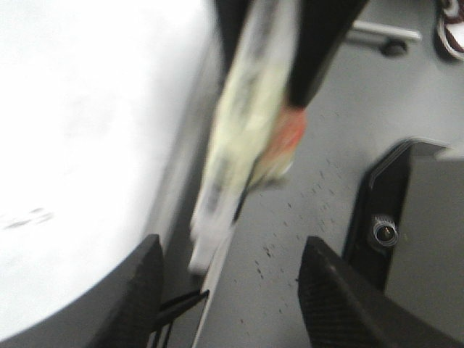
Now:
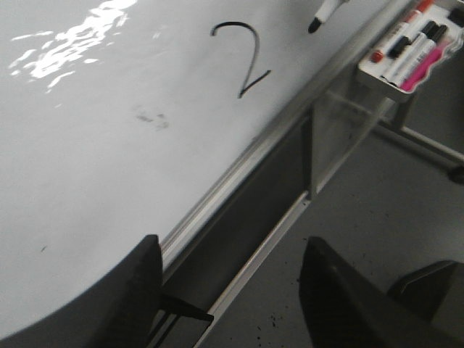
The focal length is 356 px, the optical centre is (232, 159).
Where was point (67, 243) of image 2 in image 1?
out of view
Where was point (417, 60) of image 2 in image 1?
out of view
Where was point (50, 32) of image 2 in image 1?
out of view
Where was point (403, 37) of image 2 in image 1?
out of view
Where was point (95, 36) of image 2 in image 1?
out of view
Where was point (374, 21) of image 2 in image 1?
out of view
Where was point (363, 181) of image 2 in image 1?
hidden
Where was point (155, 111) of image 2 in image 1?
[30, 204]
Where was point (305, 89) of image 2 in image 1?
[203, 84]
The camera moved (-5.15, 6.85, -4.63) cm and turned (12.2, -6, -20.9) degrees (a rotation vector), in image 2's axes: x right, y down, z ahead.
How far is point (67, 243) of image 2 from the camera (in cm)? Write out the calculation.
Same point in image 1: out of view, so can't triangulate
Depth ≈ 25.4 cm
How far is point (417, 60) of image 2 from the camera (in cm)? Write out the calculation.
Same point in image 1: out of view, so can't triangulate
Depth ≈ 51.3 cm
